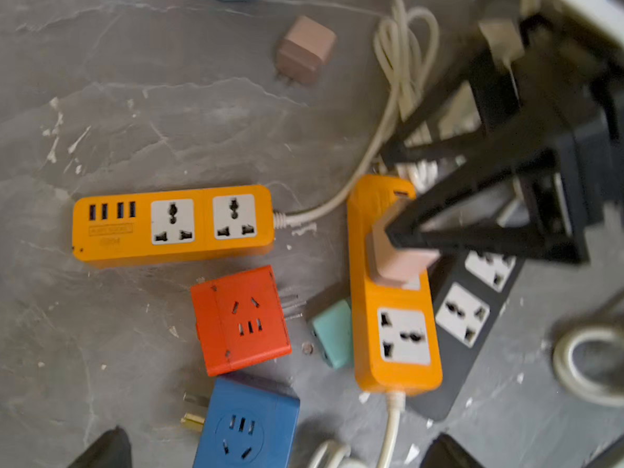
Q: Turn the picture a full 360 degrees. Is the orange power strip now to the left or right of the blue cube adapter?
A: right
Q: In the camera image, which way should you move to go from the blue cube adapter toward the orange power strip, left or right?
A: right
